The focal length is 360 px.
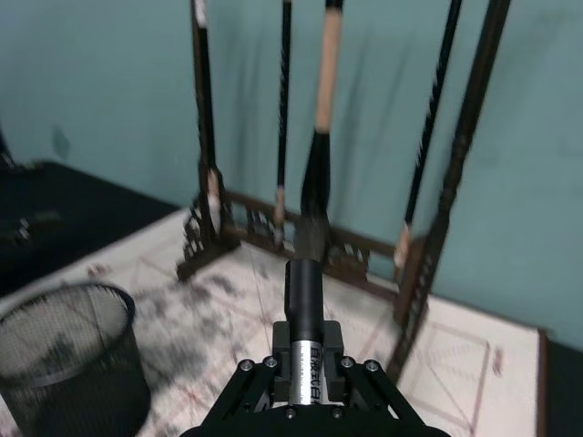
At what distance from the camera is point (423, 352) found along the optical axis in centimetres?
33.8

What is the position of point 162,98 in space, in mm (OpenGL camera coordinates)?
(-190, 180, -535)

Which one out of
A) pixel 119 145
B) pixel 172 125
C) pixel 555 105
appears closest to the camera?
pixel 555 105

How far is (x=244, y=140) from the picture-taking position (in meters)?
0.482

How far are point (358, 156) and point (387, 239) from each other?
105mm

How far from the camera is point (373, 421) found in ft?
0.347

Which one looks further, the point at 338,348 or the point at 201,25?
the point at 201,25

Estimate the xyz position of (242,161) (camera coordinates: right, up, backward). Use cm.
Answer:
(-6.5, 7.9, -49.8)

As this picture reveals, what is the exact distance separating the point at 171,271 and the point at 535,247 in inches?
15.55

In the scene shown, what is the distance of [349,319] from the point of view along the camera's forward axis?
373 mm

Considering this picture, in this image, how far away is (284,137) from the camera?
12.27 inches

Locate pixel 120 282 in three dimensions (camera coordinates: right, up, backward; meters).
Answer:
(-0.197, -0.075, -0.417)

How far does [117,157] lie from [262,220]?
40.0 cm

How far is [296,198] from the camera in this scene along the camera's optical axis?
0.472 metres

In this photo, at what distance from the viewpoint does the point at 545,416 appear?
0.279 metres

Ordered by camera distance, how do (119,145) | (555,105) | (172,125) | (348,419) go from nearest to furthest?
(348,419), (555,105), (172,125), (119,145)

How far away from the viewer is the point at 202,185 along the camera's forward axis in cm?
39.4

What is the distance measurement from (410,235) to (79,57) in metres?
0.613

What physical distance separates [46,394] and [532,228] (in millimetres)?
407

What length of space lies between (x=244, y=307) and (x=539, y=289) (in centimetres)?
30.2

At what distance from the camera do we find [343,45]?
36.8 cm

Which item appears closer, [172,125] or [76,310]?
[76,310]
